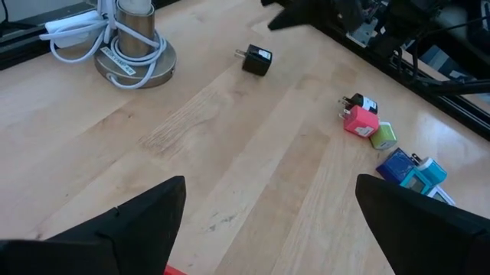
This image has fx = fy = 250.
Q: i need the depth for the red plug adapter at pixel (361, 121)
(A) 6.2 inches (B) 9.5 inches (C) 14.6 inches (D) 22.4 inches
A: (C) 14.6 inches
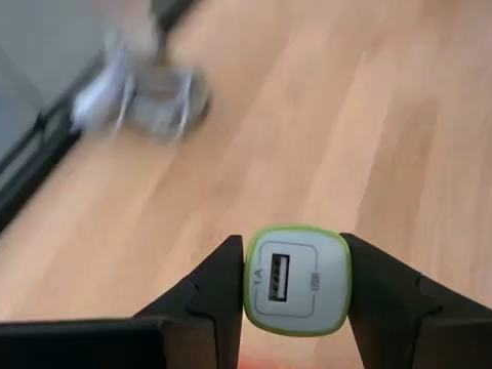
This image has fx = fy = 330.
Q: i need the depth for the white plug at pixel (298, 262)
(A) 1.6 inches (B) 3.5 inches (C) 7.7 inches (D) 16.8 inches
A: (B) 3.5 inches
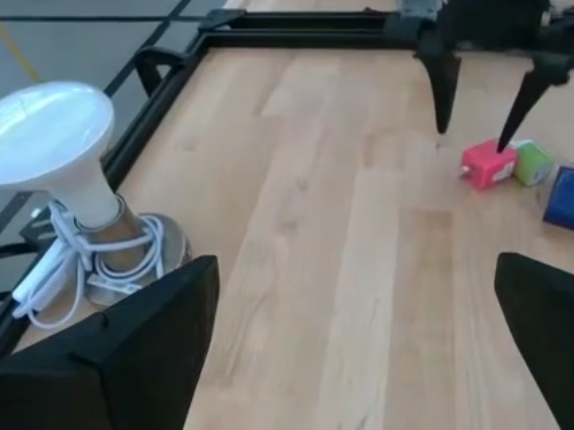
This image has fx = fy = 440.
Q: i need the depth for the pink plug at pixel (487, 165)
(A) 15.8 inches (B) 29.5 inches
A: (A) 15.8 inches
